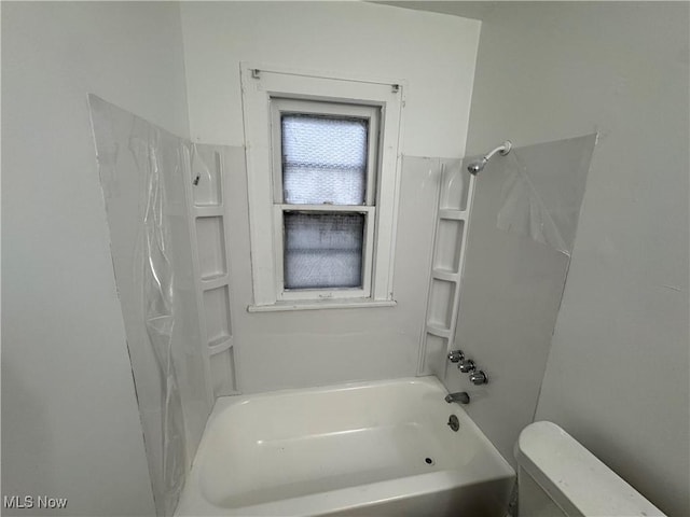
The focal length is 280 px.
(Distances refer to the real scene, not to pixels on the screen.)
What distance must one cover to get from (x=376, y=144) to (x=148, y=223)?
1.07 metres

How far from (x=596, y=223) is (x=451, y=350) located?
989 millimetres

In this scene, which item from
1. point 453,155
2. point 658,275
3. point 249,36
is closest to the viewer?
point 658,275

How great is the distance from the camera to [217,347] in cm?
138

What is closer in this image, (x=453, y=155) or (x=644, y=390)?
(x=644, y=390)

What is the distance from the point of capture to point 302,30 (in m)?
1.18

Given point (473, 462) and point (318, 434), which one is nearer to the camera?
point (473, 462)

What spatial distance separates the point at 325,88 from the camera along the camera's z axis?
4.10 ft

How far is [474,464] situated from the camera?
3.82 ft

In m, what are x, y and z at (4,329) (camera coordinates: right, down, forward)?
(-0.50, 0.10, 0.41)

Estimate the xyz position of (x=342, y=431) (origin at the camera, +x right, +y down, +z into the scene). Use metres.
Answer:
(-0.02, 1.00, 1.62)

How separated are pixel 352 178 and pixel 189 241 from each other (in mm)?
816

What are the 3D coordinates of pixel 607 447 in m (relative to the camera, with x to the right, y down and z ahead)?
(0.71, 0.51, 0.76)

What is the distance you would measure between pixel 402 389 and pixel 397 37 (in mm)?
1818

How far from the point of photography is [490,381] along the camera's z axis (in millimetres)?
1240

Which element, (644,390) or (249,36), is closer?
(644,390)

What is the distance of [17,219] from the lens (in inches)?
16.7

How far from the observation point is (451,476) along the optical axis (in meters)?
1.09

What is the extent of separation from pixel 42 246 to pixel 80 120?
0.25 m

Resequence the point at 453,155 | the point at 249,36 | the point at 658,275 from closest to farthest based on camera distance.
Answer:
the point at 658,275
the point at 249,36
the point at 453,155

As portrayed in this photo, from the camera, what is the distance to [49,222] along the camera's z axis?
0.47 meters

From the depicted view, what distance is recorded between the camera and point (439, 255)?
5.00ft

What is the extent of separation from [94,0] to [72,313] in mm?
659
